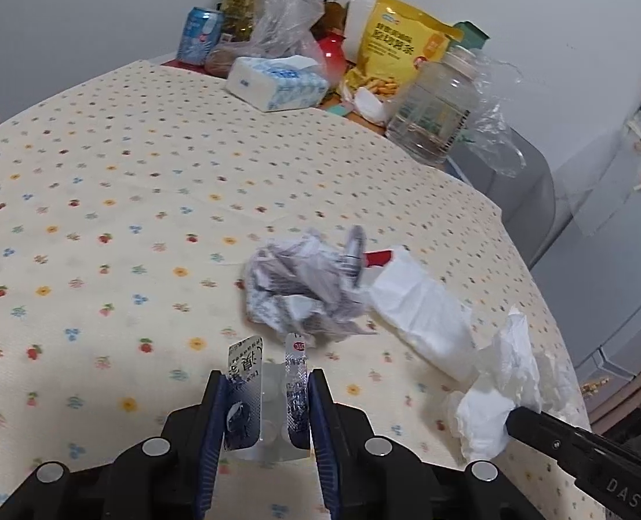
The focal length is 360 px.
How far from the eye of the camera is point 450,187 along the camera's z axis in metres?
0.58

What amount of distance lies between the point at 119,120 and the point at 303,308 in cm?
29.1

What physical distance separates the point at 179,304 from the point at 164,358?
0.116 ft

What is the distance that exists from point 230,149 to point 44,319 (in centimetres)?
25.2

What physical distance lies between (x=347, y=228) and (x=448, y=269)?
118 millimetres

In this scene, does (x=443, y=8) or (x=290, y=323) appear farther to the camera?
(x=443, y=8)

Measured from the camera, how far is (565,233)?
117.9cm

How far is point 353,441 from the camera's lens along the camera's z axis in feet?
0.26

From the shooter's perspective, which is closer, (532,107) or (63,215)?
(63,215)

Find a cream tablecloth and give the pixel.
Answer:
(62, 267)

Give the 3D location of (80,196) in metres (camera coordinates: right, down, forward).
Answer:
(-0.164, -0.049, 0.205)

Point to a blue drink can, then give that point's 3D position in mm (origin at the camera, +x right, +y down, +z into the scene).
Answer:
[201, 33], at (-188, -406, 511)

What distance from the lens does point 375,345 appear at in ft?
0.73

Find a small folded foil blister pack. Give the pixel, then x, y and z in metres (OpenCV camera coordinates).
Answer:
(265, 401), at (-0.017, 0.044, 0.105)

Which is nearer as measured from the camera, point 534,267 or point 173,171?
point 173,171

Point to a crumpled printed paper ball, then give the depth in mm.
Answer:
[305,290], 167 mm

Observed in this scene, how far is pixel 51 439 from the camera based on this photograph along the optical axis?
0.325ft

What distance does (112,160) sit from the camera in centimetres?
24.9

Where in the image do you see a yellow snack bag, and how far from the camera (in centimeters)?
[398, 54], 69.5 centimeters

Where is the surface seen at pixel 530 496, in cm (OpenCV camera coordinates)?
(16.2, 16.2, 18.3)

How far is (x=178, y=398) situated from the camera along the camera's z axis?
142 millimetres

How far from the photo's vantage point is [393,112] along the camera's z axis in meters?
0.62
